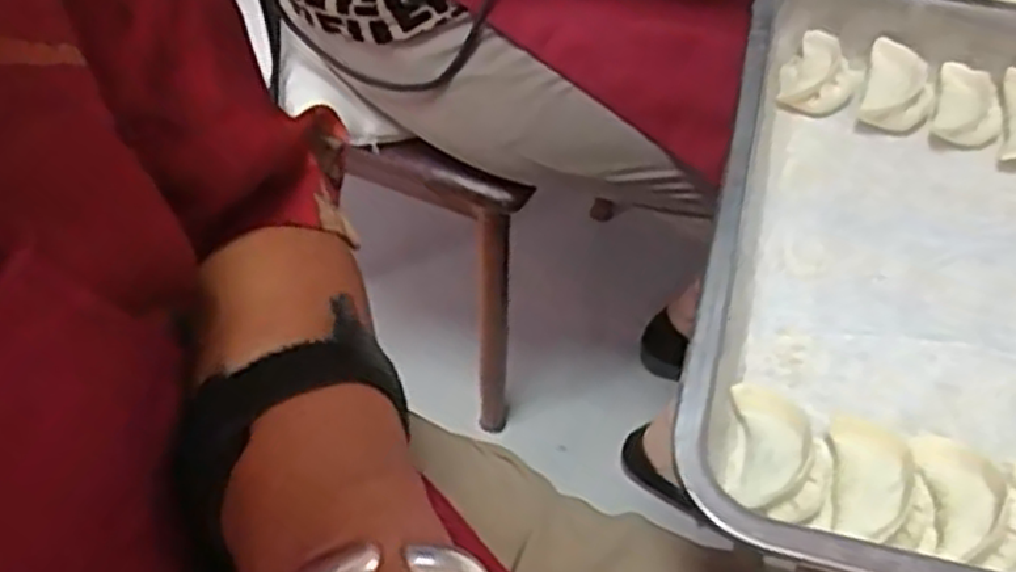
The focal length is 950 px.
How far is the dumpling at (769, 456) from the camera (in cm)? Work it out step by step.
Edge pixels: (767, 387), (767, 511)
Actual span: about 4.9 cm
Span in the image = 511 - 387 = 124 px
Distance = focal length * actual span / span in the image = 950 * 4.9 / 124 = 37.5 cm
